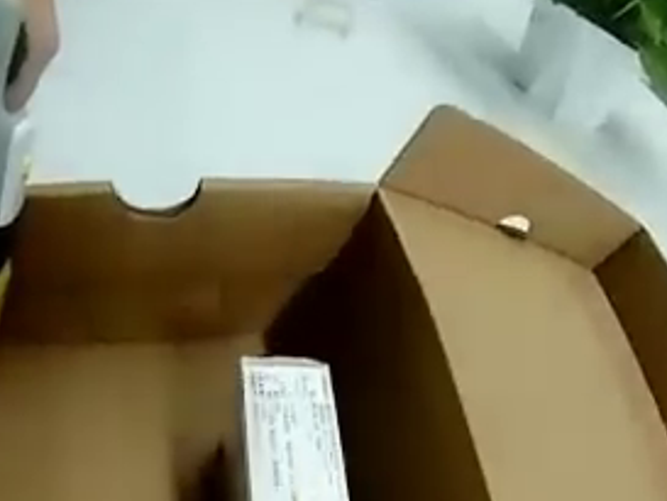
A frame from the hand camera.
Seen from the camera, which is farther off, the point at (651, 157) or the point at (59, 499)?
The point at (651, 157)
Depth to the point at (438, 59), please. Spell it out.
Fifty-seven centimetres
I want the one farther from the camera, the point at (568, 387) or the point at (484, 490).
The point at (568, 387)
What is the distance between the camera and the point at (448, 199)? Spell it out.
Twenty centimetres
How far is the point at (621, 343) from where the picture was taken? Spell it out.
Twenty-two centimetres
